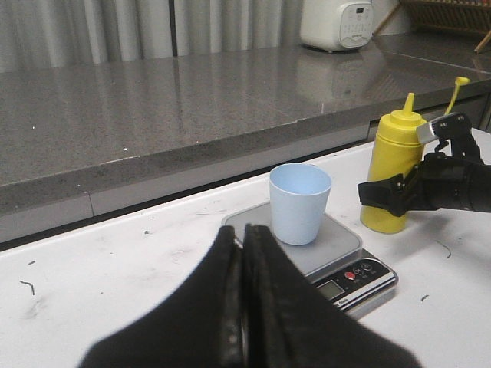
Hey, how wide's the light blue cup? around 0.065 m
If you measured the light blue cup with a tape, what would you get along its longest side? around 0.101 m
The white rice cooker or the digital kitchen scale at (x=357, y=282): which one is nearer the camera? the digital kitchen scale
